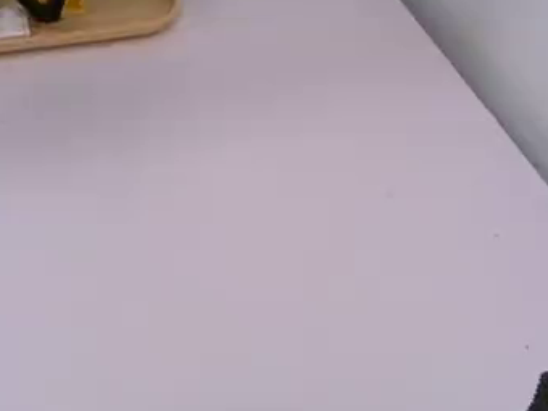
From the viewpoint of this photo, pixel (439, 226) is 39.5 cm away.
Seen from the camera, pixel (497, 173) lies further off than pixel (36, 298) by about 10.9 cm.
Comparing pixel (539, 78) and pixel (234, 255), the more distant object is pixel (539, 78).
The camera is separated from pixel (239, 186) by 38.5 cm.
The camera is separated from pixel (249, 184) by 38.7 cm.
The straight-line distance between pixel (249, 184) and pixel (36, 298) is 14.0 cm.
